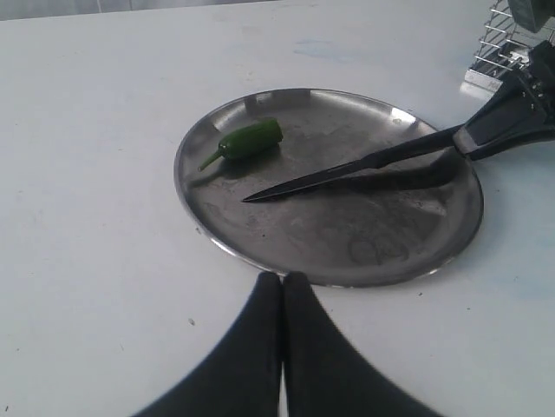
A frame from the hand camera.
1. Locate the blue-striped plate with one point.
no blue-striped plate in view
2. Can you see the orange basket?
no
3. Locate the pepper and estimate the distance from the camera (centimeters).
<251, 138>, 37.9 cm
